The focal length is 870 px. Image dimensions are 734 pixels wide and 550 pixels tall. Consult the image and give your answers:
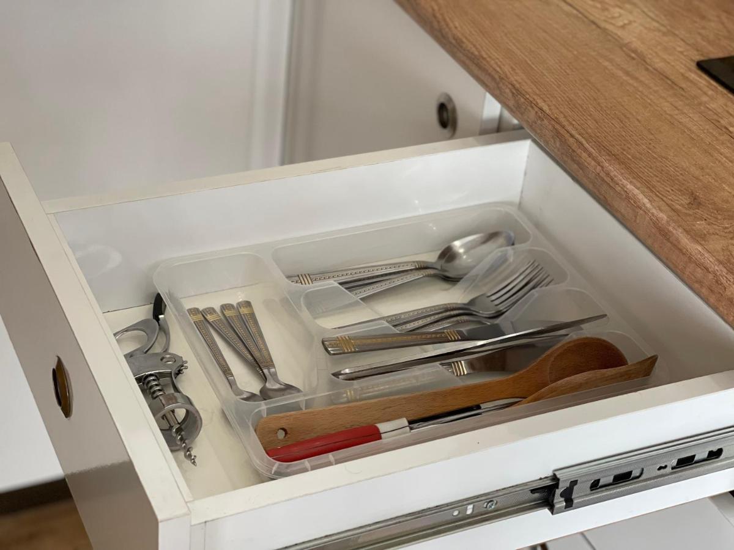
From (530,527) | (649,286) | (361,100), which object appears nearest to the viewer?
(530,527)

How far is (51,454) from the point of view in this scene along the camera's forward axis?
1.33m

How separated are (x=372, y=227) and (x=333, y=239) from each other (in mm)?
44

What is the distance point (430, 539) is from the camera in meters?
0.51

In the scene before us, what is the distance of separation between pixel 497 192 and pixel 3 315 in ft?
1.54

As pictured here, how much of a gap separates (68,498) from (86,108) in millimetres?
638

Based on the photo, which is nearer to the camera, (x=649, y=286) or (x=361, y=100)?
(x=649, y=286)

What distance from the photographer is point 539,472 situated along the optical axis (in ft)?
1.71

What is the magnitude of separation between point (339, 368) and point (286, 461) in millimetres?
125

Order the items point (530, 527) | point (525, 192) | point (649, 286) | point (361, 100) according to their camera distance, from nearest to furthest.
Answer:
point (530, 527) → point (649, 286) → point (525, 192) → point (361, 100)

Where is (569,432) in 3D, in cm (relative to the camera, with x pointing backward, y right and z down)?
(-51, 12, 9)

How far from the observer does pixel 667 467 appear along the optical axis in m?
0.57

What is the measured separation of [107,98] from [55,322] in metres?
0.79

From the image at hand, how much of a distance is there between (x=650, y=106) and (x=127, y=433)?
19.5 inches

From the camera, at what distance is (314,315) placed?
73cm

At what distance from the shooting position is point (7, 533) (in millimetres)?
1370

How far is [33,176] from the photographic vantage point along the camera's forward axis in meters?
1.30

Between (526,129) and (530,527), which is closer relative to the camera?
(530,527)

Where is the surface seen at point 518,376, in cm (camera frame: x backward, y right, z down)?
(-65, 11, 8)

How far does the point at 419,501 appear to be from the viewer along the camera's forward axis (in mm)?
491

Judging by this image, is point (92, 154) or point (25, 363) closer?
point (25, 363)

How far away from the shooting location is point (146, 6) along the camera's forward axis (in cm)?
127

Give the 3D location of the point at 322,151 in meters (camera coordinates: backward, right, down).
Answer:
(-1.40, -0.07, -0.20)
